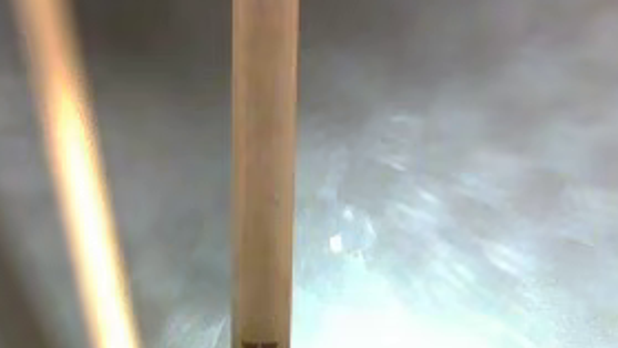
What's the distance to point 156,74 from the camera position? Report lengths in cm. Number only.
16.6
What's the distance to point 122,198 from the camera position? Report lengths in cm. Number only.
17.0
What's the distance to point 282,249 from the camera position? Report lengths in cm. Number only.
8.9
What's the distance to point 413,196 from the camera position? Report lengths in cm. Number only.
17.3
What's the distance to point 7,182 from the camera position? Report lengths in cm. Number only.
16.8
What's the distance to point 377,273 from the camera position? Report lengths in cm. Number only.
17.6
